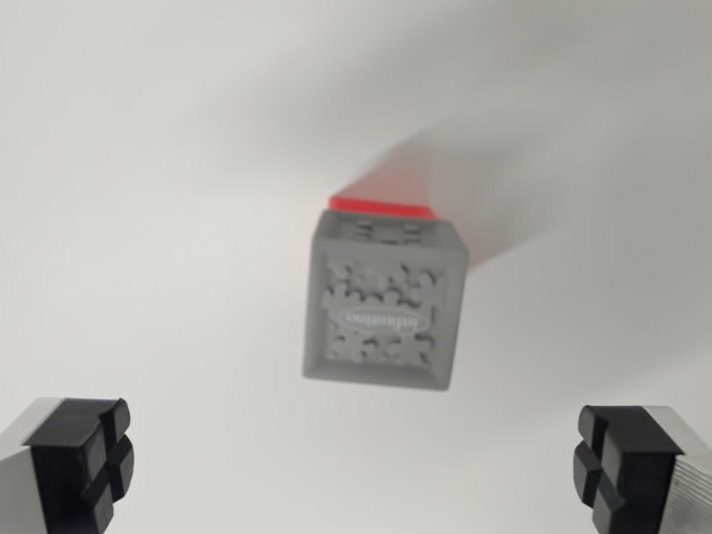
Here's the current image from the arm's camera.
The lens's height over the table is 289 mm.
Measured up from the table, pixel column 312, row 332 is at 103 mm.
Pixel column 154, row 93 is 0 mm above the table.
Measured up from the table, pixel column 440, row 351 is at 105 mm.
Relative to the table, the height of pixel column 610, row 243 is 0 mm.
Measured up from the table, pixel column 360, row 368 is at 104 mm.
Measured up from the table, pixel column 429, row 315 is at 106 mm.
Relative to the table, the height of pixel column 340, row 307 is 104 mm.
